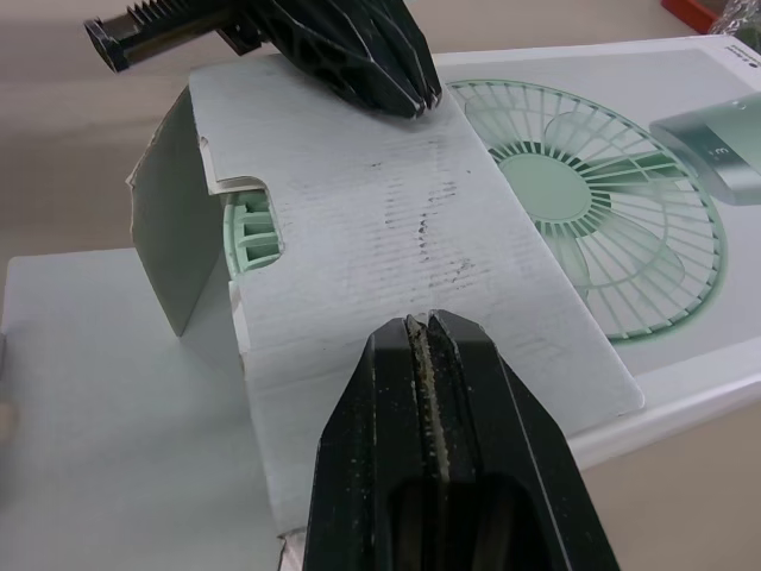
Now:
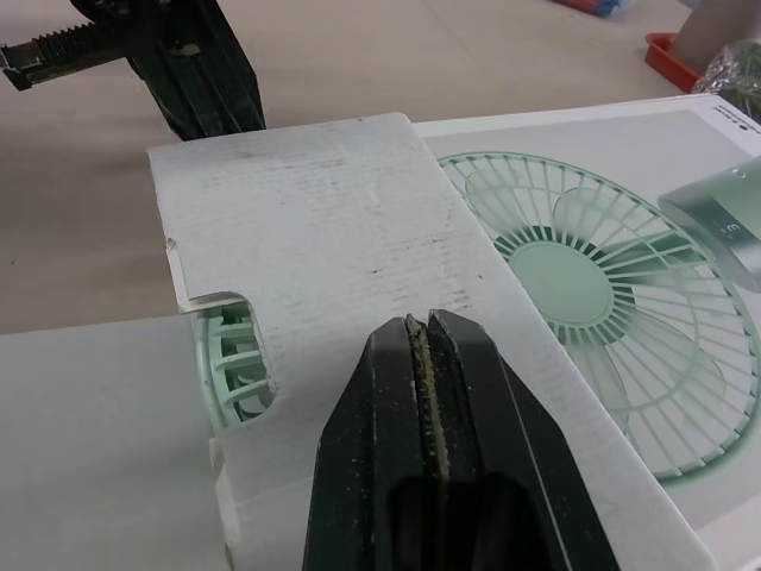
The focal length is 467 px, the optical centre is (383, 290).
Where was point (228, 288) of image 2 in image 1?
[249, 173]
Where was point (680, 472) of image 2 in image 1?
[627, 336]
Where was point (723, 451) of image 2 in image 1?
[670, 323]
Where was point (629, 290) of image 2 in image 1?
[607, 197]
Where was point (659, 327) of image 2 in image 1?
[630, 227]
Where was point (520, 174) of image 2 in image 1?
[517, 99]
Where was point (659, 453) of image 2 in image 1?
[610, 321]
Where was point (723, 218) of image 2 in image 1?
[713, 142]
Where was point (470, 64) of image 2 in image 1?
[495, 19]
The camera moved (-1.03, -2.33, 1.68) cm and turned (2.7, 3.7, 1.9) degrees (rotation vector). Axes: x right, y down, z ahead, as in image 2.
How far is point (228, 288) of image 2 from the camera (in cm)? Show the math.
In image 1: (249, 173)
Lens distortion: small
Corrected for the turn = (249, 173) rotated by (-2.7, -3.7, -1.9) degrees = (214, 199)
Shift in y = 199 − 288 = -89 px
Pixels from centre = 199 − 290 = -91 px
Depth = (focal length × move down − pixels from centre × move ahead) / shift = (467 × (-2.33) − (-91) × 1.68) / (-89) = (-1088.11 − (-152.88)) / (-89) = -935.23 / (-89) = 10.5 cm
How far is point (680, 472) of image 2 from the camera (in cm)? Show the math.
In image 1: (627, 336)
Lens distortion: small
Corrected for the turn = (627, 336) rotated by (-2.7, -3.7, -1.9) degrees = (593, 349)
Shift in y = 349 − 472 = -123 px
Pixels from centre = 349 − 290 = 59 px
Depth = (focal length × move down − pixels from centre × move ahead) / shift = (467 × (-2.33) − 59 × 1.68) / (-123) = (-1088.11 − 99.12) / (-123) = -1187.23 / (-123) = 9.7 cm
